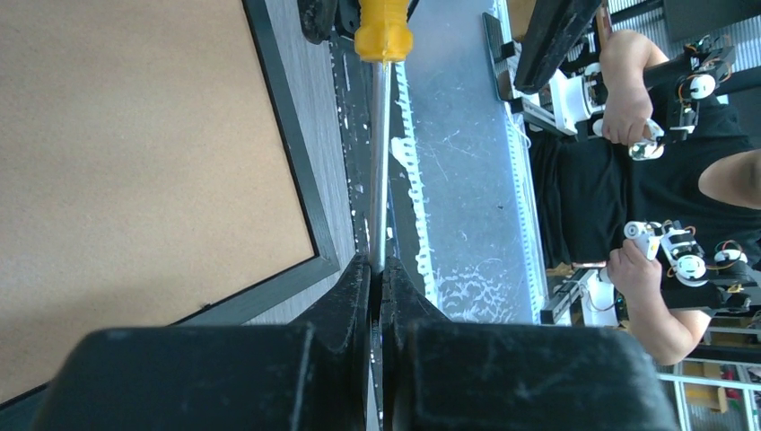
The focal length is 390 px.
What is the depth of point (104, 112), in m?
0.200
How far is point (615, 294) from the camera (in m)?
0.974
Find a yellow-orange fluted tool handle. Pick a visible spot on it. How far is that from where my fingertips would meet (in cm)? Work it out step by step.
Where the fingertips would meet: pixel (373, 264), depth ≈ 14.9 cm
Yellow-orange fluted tool handle: pixel (384, 35), depth ≈ 10.3 cm
Forward = object depth - fingertip depth = 10.3 - 14.9 = -4.6 cm
Right of the fingertips ≈ 0.4 cm
Down from the fingertips ≈ -6.6 cm
Straight-line distance = sqrt(forward^2 + right^2 + down^2) = sqrt((-4.6)^2 + 0.4^2 + (-6.6)^2) = 8.1 cm
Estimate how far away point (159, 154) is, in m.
0.219
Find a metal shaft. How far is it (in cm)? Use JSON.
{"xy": [381, 67], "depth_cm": 10.6}
